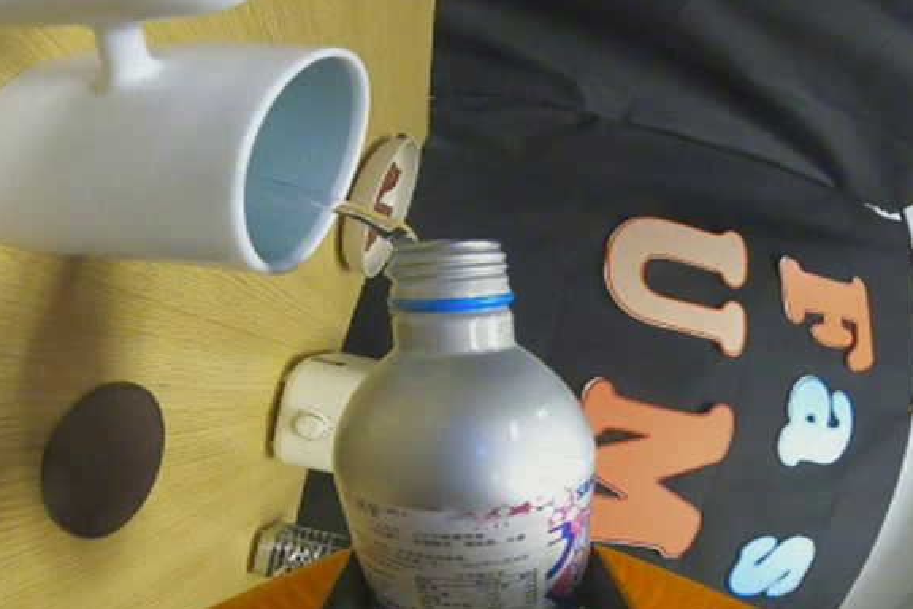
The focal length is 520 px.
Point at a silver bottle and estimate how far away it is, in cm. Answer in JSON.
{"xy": [468, 452], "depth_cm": 9.9}
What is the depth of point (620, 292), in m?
0.822
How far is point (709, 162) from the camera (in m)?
0.818
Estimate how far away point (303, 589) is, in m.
0.113
